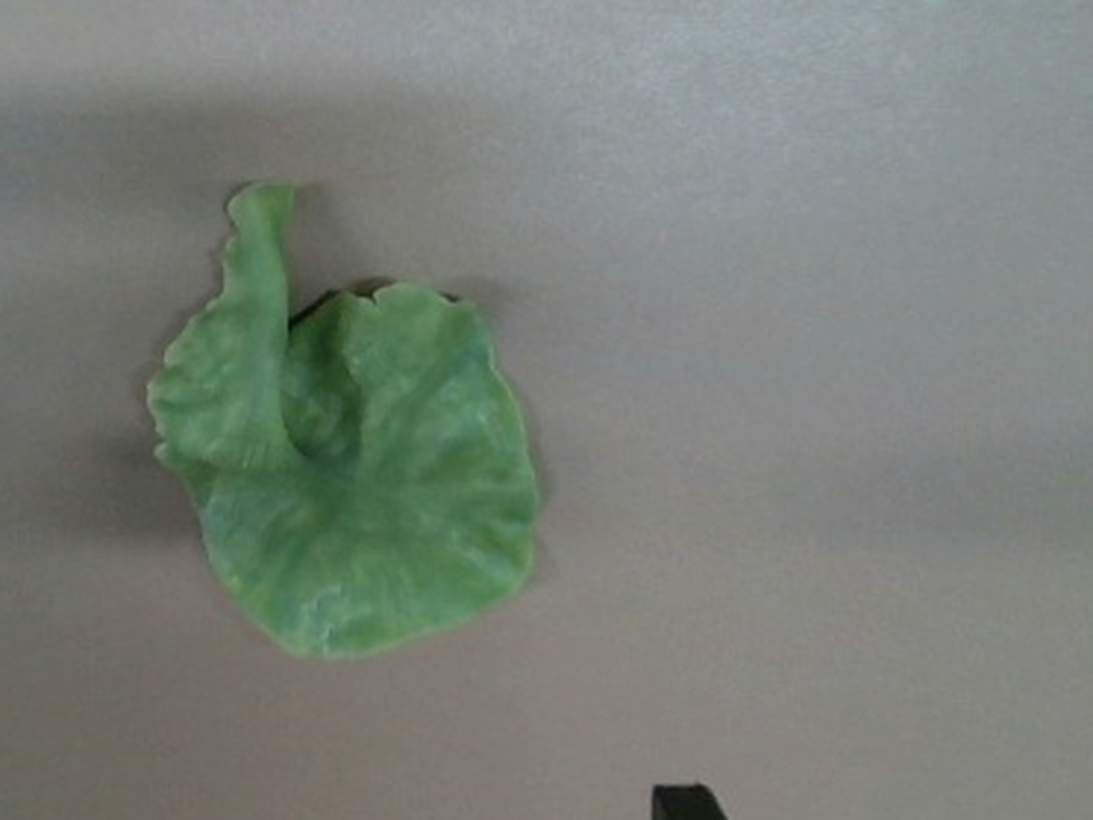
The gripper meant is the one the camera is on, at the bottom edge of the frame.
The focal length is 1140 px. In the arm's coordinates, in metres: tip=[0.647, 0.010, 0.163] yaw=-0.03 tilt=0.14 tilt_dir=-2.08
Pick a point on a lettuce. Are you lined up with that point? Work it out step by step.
Lettuce: pixel (354, 457)
Spot straight below the gripper: (386, 471)
Gap right in the picture ≈ -0.008 m
Gap up in the picture ≈ 0.005 m
Picture right, in the arm's axes = (cos(yaw), sin(yaw)) = (cos(-0.03), sin(-0.03)) = (1.000, -0.030)
Picture up, in the arm's axes = (-sin(yaw), cos(yaw)) = (0.030, 1.000)
Move = gap right × picture right + gap up × picture up = -0.008 × (1.000, -0.030) + 0.005 × (0.030, 1.000) = (-0.008, 0.005) m
New position = tip + move = (0.647, 0.010) + (-0.008, 0.005) = (0.639, 0.015) m
Distance to move = √((-0.008)² + 0.005²) = 0.009 m
Lined up (within 0.02 m)? 0.009 < 0.02, so yes
